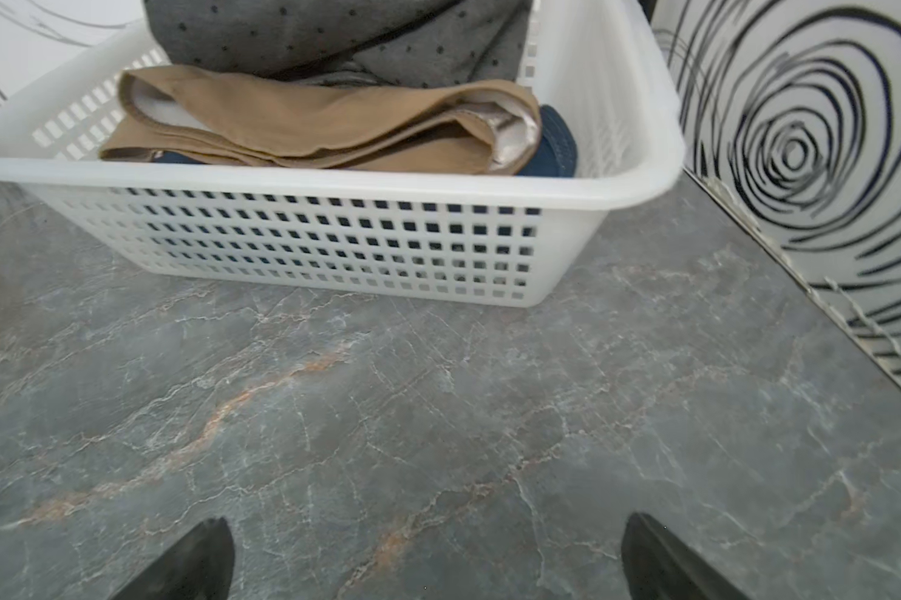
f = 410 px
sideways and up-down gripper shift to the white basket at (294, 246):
Left: 74 mm / up: 15 mm
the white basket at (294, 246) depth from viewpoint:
227 mm
